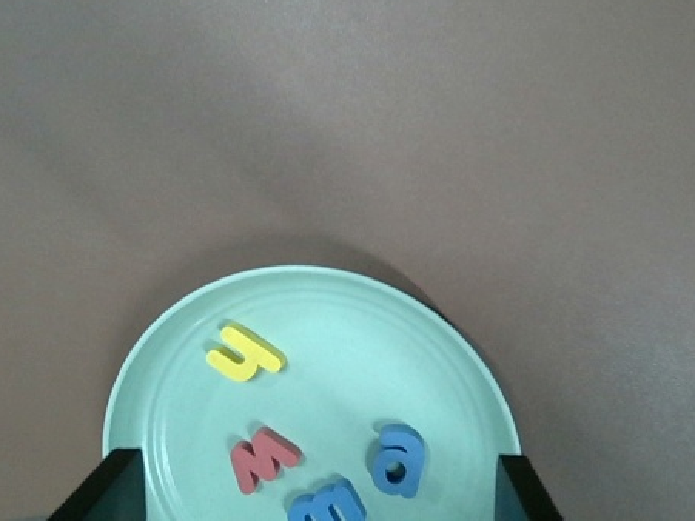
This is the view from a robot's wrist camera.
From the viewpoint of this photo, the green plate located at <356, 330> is 290 millimeters away.
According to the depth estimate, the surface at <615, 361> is 279 millimeters from the camera.
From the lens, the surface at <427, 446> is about 293 millimeters away.
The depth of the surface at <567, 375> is 283 millimeters.
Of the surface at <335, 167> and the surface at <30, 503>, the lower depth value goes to the surface at <335, 167>.
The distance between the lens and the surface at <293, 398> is 300 millimeters.
